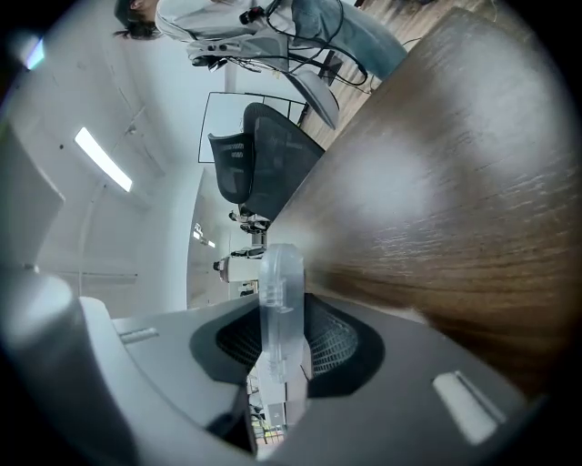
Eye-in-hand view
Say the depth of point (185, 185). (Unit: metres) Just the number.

2.61

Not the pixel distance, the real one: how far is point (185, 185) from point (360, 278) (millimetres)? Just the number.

3697

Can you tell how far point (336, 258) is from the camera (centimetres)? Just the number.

15

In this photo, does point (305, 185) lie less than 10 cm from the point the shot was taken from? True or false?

False.

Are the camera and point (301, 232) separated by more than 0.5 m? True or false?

False.

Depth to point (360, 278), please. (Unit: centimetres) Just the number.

11

